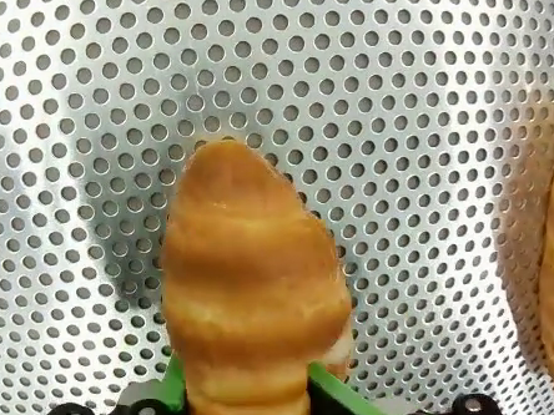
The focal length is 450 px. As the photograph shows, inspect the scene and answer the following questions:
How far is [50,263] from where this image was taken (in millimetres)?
137

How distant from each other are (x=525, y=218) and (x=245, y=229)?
0.410 feet

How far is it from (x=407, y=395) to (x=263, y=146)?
12.4 centimetres

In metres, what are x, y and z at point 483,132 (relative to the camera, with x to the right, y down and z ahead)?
(0.075, -0.027, 0.151)

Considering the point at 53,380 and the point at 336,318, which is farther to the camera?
the point at 53,380

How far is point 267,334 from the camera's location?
0.104 metres

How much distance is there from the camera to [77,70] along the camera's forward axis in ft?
0.398

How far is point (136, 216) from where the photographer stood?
13.8 cm

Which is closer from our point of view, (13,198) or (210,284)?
(210,284)

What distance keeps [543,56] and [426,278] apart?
0.098 metres

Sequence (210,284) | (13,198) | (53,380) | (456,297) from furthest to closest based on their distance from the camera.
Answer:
(456,297), (53,380), (13,198), (210,284)

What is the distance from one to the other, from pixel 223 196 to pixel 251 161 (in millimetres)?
11

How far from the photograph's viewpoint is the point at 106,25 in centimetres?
12.0

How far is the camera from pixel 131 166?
0.439ft

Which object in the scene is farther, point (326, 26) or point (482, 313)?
point (482, 313)

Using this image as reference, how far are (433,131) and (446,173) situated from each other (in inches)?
0.64

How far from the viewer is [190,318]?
0.105 metres

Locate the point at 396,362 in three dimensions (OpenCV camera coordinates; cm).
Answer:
(4.9, 6.2, 17.3)

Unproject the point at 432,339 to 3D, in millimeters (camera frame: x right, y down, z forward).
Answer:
(64, 53, 173)

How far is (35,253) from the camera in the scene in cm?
13.5

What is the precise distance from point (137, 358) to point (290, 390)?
7.0 centimetres

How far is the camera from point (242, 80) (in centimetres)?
13.2

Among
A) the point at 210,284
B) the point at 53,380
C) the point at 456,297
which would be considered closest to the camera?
the point at 210,284
